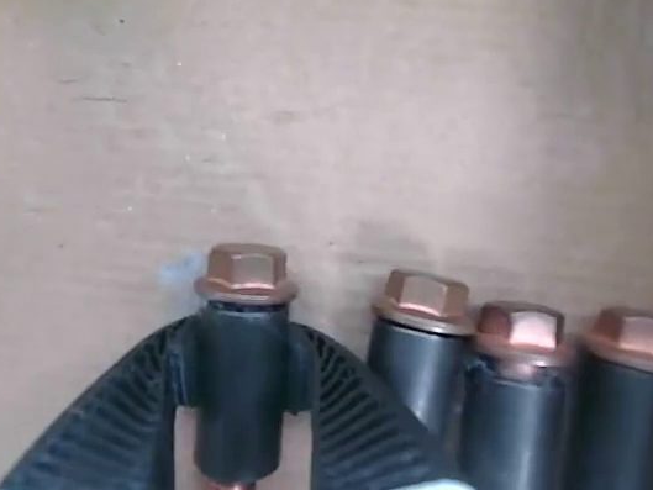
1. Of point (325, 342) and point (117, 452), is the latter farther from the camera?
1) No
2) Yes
1
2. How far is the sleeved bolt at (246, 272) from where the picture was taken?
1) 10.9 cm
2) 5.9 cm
1
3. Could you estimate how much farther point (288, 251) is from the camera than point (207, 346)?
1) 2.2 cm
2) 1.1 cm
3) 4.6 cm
1
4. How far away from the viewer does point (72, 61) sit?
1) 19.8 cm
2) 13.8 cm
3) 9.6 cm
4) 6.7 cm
2
